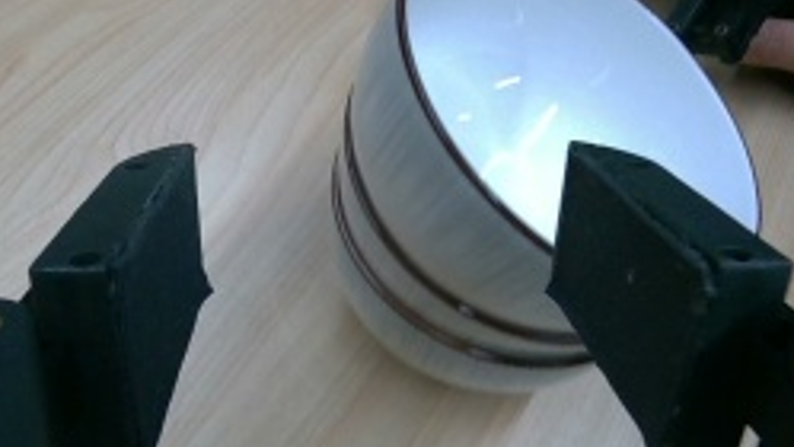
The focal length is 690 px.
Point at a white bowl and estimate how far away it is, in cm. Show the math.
Pixel: (569, 84)
Endpoints: (345, 277), (665, 28)
Apparent size = sqrt((665 - 345)^2 + (277 - 28)^2) = 405 px
Actual size: about 13.0 cm
Depth = focal length * actual size / apparent size = 690 * 13.0 / 405 = 22.1 cm
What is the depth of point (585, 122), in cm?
20.7
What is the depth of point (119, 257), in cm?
7.9
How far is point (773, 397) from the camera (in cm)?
7.5
